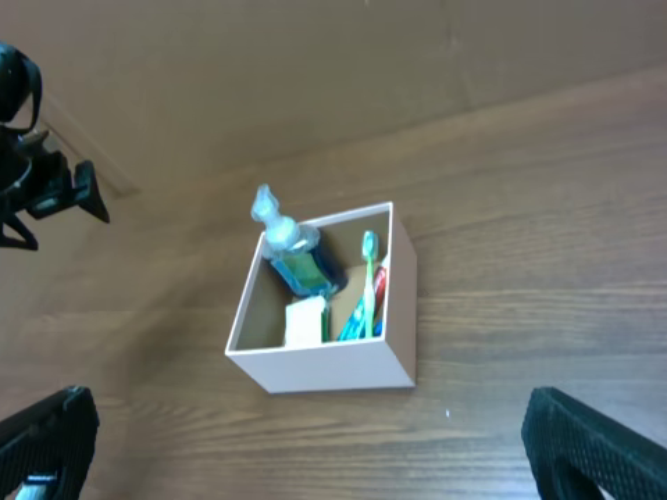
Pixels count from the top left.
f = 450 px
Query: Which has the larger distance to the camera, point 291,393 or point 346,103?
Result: Point 346,103
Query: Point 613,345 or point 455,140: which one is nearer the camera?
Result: Point 613,345
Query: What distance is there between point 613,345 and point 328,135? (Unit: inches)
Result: Approx. 23.6 in
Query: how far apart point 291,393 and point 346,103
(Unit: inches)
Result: Approx. 20.3 in
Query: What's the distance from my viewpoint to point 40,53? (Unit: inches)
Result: Approx. 33.7 in
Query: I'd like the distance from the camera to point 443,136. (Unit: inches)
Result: Approx. 29.9 in
